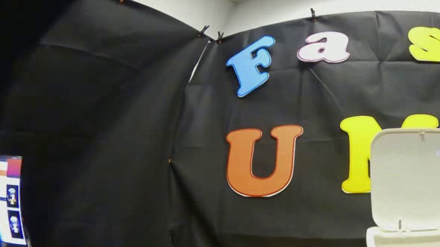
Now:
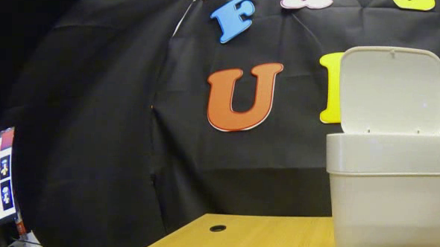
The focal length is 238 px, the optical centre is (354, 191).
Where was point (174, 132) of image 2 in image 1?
[193, 190]
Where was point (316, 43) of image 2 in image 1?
[335, 104]
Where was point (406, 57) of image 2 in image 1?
[435, 138]
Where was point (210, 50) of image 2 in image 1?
[228, 104]
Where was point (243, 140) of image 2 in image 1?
[264, 208]
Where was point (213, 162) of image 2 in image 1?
[234, 226]
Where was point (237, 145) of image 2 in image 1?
[258, 212]
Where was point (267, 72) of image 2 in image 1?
[287, 135]
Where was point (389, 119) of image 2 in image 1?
[421, 206]
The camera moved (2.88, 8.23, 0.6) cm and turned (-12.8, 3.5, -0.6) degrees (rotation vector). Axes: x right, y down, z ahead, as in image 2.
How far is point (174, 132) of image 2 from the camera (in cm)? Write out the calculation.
In image 1: (193, 190)
Lens distortion: too large to triangulate
Depth by eye: about 67.3 cm
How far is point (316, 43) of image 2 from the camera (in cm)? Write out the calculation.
In image 1: (335, 104)
Lens distortion: too large to triangulate
Depth by eye: about 69.0 cm
